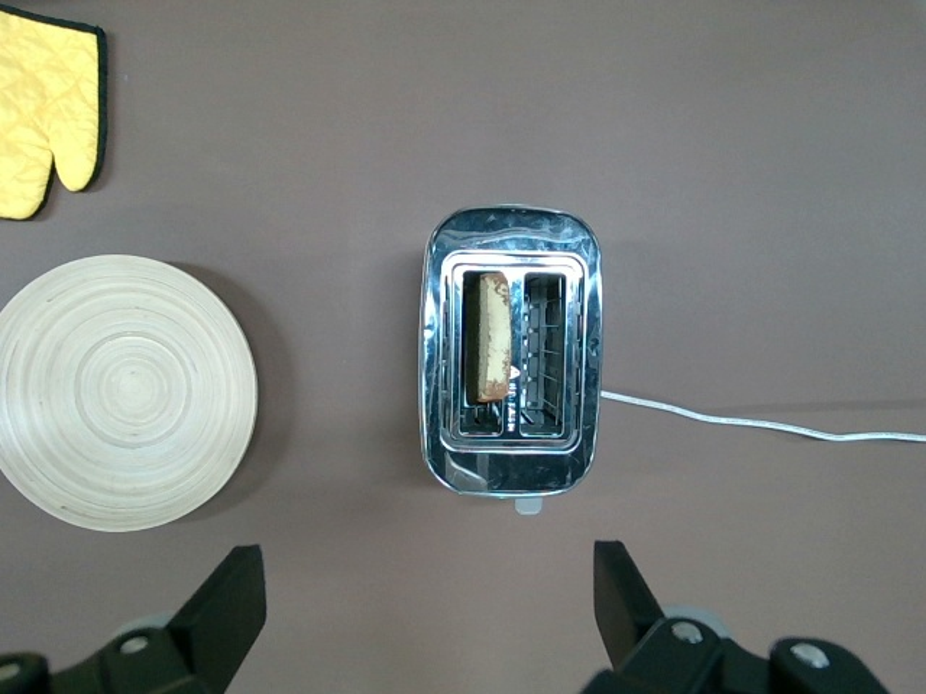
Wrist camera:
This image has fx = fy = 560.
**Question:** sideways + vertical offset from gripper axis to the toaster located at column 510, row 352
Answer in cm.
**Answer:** It's 4.8 centimetres right and 2.5 centimetres up.

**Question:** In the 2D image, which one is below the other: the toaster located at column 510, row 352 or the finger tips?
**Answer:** In the 2D image, the finger tips are below the toaster located at column 510, row 352.

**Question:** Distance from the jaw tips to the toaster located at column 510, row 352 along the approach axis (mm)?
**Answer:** Looks like 281 millimetres.

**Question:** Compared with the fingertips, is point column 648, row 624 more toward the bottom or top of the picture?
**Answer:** Point column 648, row 624 is closer to the bottom edge than the fingertips.

